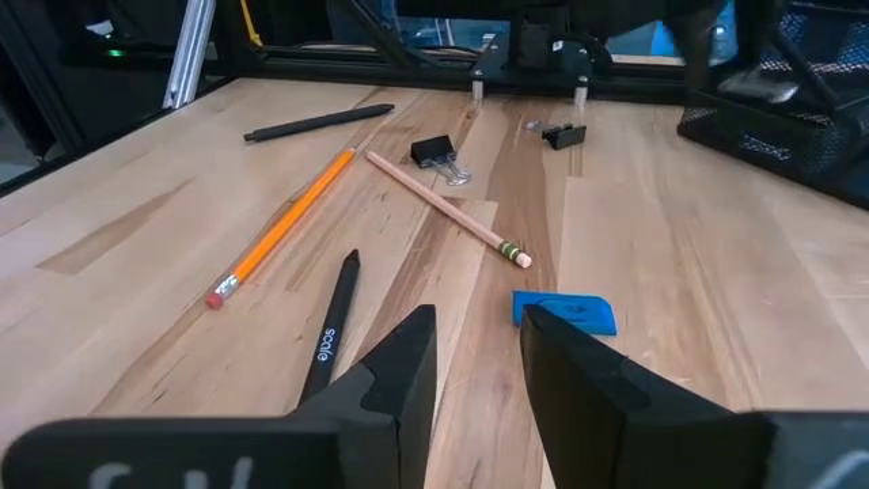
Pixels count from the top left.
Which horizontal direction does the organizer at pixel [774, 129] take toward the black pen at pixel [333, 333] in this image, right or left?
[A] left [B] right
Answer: A
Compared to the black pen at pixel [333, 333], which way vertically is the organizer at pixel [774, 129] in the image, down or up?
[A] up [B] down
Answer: A
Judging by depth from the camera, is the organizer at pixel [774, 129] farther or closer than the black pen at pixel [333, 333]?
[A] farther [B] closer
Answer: A
